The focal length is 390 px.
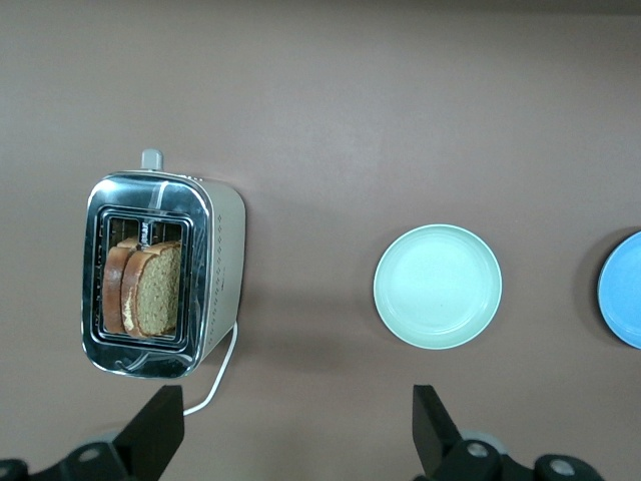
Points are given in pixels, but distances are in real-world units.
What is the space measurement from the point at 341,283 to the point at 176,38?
465mm

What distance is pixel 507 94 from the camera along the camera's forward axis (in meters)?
0.592

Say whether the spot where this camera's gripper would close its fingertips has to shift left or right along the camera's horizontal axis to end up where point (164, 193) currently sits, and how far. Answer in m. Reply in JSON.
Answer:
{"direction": "left", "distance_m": 0.173}

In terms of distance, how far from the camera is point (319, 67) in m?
0.600

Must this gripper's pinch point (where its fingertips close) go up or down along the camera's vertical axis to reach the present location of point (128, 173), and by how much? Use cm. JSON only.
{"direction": "up", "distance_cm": 14.5}

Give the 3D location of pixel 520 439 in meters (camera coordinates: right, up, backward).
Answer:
(0.331, -0.327, -0.647)

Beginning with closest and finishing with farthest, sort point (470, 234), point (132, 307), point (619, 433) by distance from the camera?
point (132, 307) → point (470, 234) → point (619, 433)

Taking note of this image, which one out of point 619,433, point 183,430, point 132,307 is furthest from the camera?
point 619,433

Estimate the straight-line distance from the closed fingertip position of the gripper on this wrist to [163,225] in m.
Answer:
0.363

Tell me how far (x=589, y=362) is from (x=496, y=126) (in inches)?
16.20

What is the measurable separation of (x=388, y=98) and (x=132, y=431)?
0.582 metres

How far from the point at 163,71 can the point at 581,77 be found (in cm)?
64.6

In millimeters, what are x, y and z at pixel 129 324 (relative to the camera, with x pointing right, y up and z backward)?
(-215, -88, -427)

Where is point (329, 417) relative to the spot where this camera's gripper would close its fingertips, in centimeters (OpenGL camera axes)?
(1.9, -23.1, -49.3)

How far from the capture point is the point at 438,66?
1.943 feet

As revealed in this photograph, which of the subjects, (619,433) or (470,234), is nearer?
(470,234)

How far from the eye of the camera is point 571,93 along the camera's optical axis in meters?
0.587

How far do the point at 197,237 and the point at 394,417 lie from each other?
1.466 ft

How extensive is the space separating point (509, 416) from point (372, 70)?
1.986 feet

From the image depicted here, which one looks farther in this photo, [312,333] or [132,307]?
[312,333]

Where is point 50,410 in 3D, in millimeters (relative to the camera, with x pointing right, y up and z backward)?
(-482, -292, -679)

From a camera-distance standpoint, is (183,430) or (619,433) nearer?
(183,430)

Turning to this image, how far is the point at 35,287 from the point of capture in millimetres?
657

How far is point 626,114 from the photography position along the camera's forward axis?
0.587m

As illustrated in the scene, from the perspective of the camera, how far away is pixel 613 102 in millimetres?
586

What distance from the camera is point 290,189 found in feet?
2.038

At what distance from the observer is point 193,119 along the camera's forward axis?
0.616 meters
